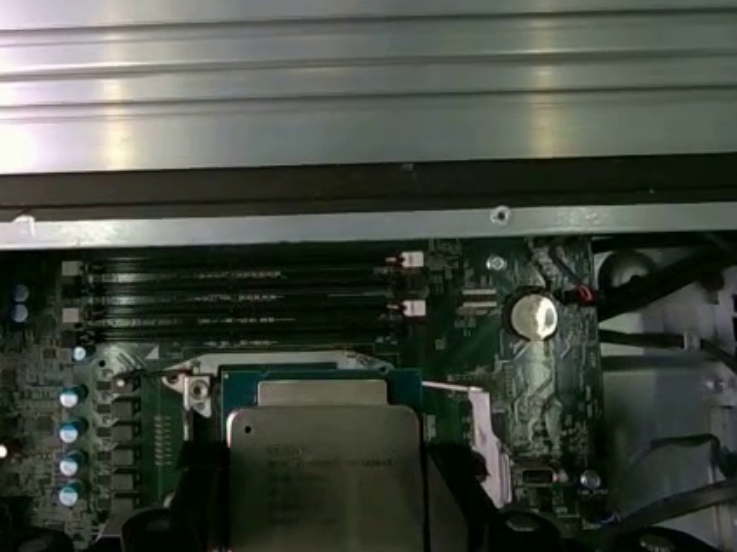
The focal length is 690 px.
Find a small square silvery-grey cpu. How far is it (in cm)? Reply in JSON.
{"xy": [326, 477], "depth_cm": 14.5}
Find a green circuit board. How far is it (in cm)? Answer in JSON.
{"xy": [101, 326], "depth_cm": 30.9}
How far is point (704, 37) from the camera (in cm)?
34.3
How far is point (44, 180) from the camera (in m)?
0.168
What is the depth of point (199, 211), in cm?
16.7
